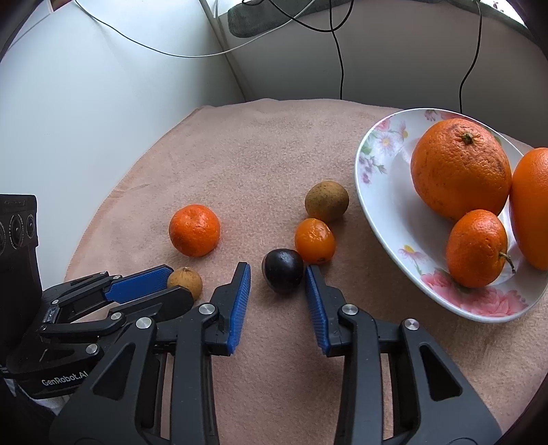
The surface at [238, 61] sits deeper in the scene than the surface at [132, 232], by 0.189 meters.
